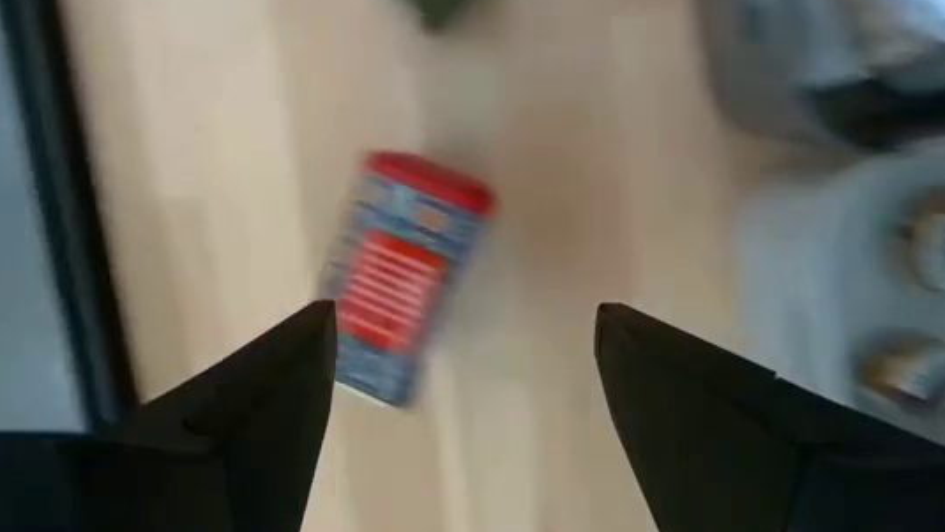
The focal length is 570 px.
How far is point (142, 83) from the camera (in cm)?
26.7
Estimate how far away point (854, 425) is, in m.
0.06
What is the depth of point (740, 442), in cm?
6.5
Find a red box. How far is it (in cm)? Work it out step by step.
Position in the image: (401, 278)
Endpoints: (332, 250), (446, 298)
Span in pixels = sqrt((446 - 332)^2 + (298 - 250)^2) = 124 px
Real span: about 4.1 cm
Distance = focal length * real span / span in pixels = 570 * 4.1 / 124 = 18.8 cm
